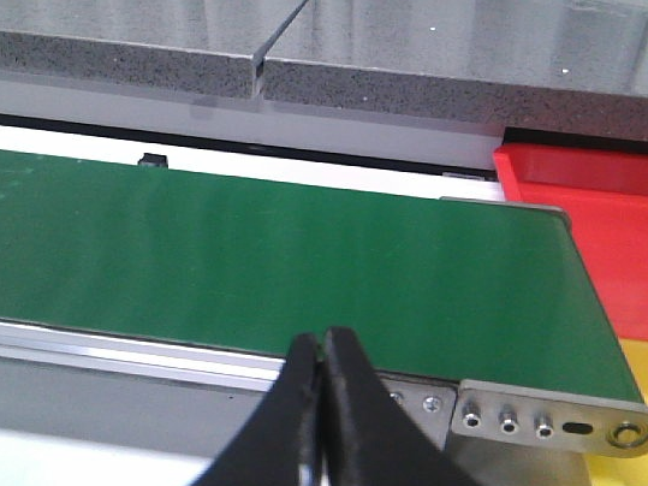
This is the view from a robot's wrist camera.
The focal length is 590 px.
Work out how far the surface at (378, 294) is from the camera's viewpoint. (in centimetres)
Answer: Maybe 28.6 cm.
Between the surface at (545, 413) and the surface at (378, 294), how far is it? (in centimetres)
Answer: Just about 8.8 cm.
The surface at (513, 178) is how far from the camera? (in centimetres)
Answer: The surface at (513, 178) sits about 47.4 cm away.
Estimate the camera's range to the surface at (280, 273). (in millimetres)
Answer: Roughly 295 mm.
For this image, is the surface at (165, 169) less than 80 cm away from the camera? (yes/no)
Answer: Yes.
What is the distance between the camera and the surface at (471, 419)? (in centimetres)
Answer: I'd say 24.6 cm.
